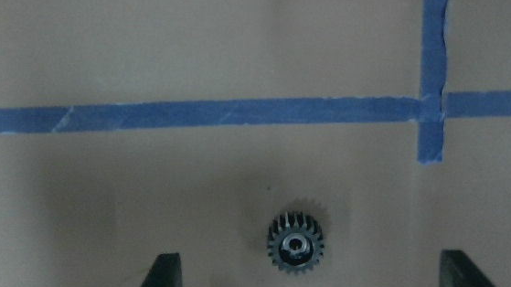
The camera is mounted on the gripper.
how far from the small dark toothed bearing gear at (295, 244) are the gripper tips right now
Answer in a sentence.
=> The Euclidean distance from the gripper fingertips to the small dark toothed bearing gear at (295, 244) is 0.9 cm.
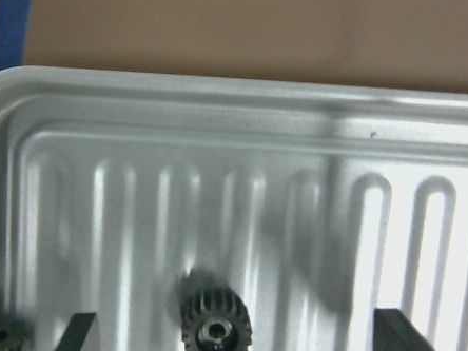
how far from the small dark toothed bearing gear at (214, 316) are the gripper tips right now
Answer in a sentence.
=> The Euclidean distance from the gripper fingertips to the small dark toothed bearing gear at (214, 316) is 1.5 cm.
